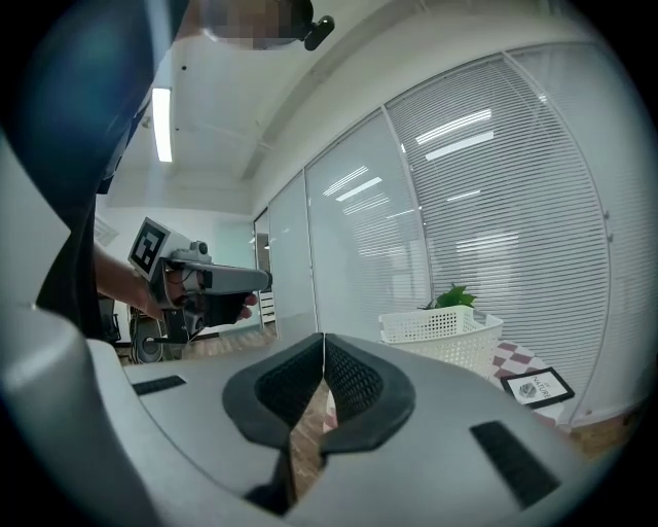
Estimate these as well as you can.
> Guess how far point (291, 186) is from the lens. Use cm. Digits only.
200.4
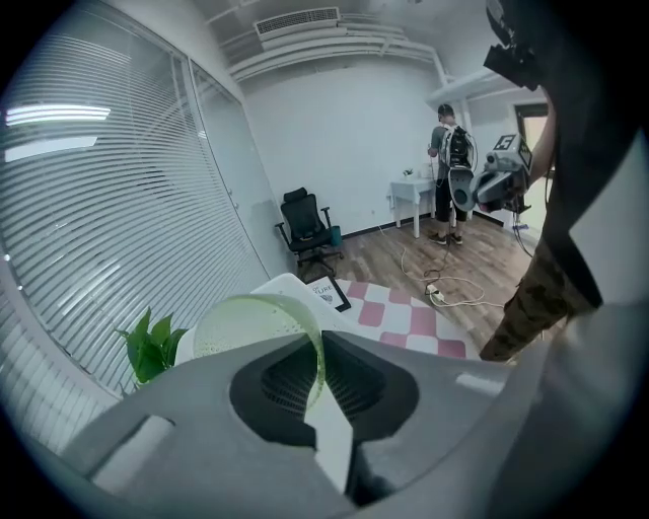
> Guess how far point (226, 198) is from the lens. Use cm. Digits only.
89.1
